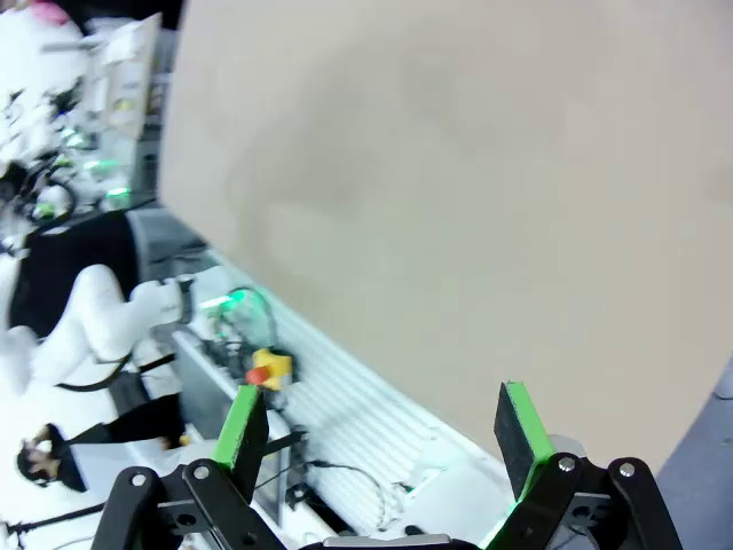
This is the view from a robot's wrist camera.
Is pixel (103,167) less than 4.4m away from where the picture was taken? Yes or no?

Yes.

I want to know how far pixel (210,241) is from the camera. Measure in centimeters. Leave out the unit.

82.7

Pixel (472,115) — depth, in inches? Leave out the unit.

15.7

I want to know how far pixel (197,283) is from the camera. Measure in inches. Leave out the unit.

39.4

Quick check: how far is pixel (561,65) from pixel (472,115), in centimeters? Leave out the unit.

10.9

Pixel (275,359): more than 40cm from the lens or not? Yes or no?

Yes.

